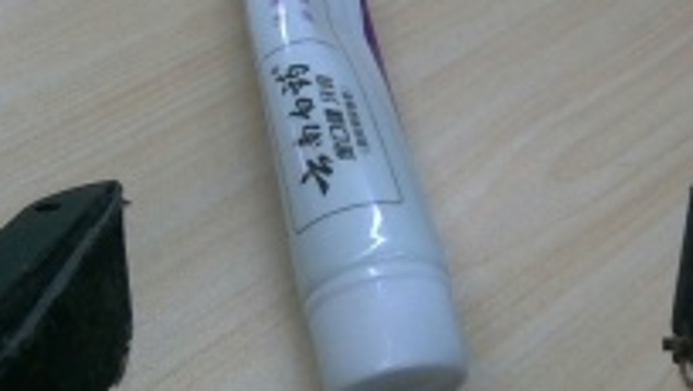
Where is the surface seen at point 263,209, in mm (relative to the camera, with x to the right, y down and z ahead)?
(-19, 3, 172)

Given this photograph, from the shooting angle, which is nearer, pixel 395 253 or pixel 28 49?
pixel 395 253

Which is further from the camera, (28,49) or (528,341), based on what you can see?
(28,49)

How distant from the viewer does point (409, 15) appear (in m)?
0.213

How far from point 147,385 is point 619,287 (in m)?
0.105

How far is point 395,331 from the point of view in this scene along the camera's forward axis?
0.131 meters

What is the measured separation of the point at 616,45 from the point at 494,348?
0.350 feet

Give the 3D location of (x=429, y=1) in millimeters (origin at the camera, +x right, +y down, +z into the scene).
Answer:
(25, -58, 218)

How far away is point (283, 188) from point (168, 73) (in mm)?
61

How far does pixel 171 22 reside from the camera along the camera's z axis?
0.203 metres

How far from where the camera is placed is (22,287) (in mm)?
73

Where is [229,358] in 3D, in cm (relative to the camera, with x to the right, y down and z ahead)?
(-2.4, 3.3, 15.1)

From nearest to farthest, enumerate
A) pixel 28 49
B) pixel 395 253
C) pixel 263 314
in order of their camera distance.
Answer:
1. pixel 395 253
2. pixel 263 314
3. pixel 28 49

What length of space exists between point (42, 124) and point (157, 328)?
0.062m

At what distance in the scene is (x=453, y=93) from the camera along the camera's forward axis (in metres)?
0.198

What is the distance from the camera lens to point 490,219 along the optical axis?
0.176m

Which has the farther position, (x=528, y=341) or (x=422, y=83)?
(x=422, y=83)

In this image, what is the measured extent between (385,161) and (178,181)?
0.054 metres

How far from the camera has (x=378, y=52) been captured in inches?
7.54

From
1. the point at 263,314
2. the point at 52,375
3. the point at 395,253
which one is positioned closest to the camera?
the point at 52,375

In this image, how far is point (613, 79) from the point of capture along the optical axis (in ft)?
0.677

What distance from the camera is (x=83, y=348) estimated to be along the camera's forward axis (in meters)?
0.084

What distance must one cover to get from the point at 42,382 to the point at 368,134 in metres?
0.090
